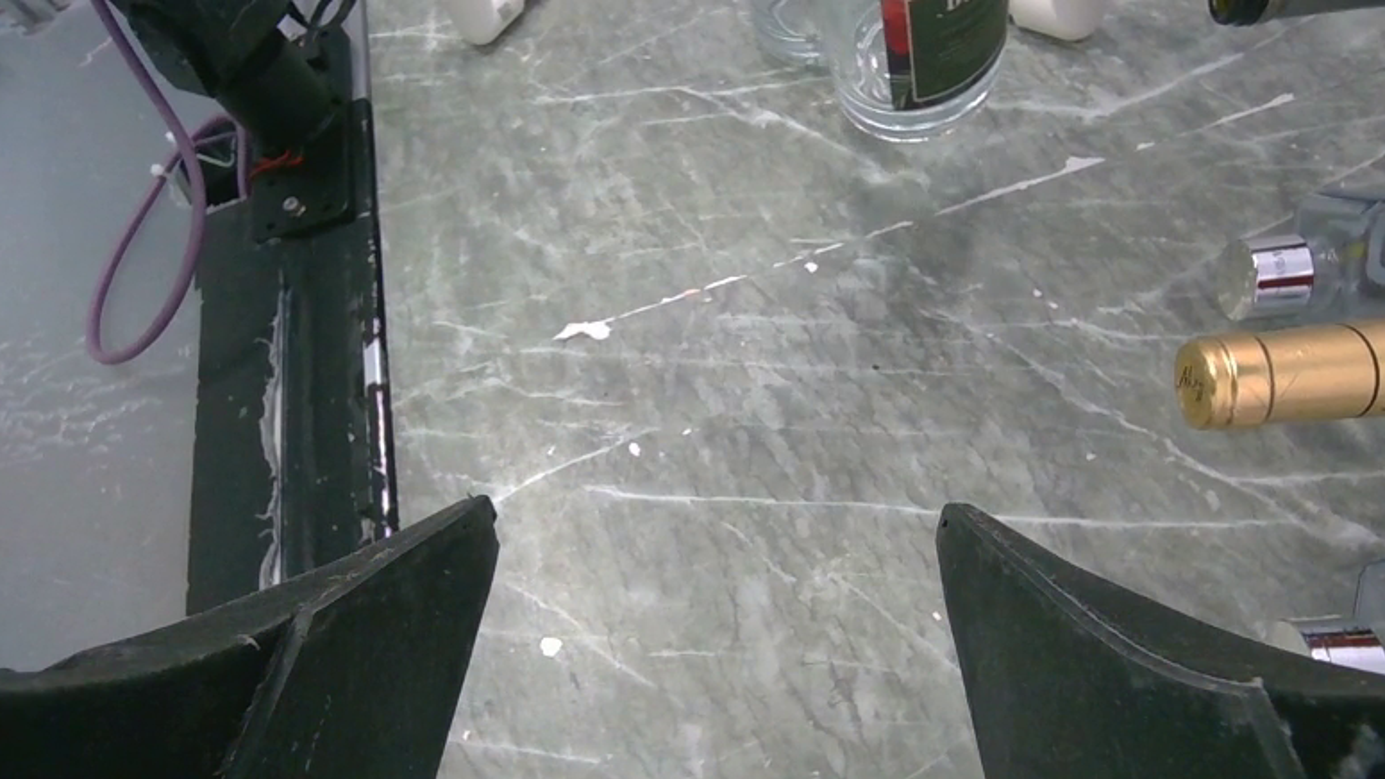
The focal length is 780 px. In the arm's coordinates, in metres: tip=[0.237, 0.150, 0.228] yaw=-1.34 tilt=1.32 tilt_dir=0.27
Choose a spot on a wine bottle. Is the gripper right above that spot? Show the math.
Wine bottle: pixel (1382, 367)
Spot straight below the gripper: (809, 677)
Offset right in the image ≈ 0.172 m
Offset up in the image ≈ 0.057 m
Image right, in the arm's axes = (cos(yaw), sin(yaw)) = (cos(-1.34), sin(-1.34)) = (0.229, -0.973)
Image up, in the arm's axes = (-sin(yaw), cos(yaw)) = (0.973, 0.229)
Move = offset right · image right + offset up · image up = 0.172 · (0.229, -0.973) + 0.057 · (0.973, 0.229) = (0.095, -0.154) m
Goal = tip + move = (0.237, 0.150) + (0.095, -0.154) = (0.332, -0.004) m
Length of the move = √(0.095² + (-0.154)²) = 0.181 m
Lined up (within 0.02 m)? 0.181 ≥ 0.02, so no
